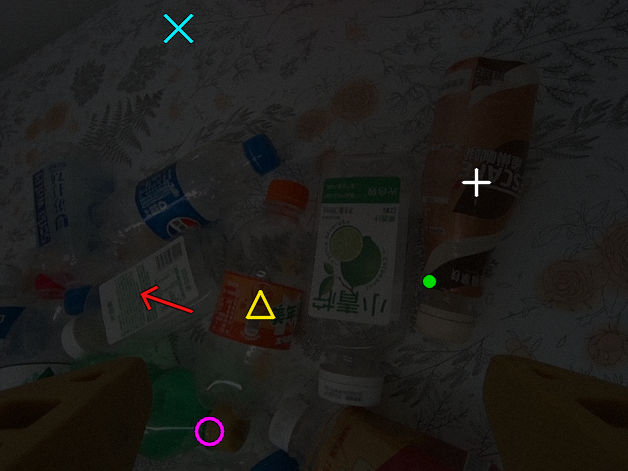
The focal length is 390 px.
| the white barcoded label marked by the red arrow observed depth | 0.303 m. |
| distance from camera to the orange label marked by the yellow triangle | 0.245 m. |
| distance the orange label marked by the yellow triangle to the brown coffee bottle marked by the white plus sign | 0.147 m. |
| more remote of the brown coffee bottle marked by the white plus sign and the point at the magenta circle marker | The point at the magenta circle marker. |
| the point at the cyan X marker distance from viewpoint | 0.423 m. |
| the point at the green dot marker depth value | 0.230 m. |
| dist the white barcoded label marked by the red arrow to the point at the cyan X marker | 0.300 m. |
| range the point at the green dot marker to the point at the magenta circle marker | 0.168 m. |
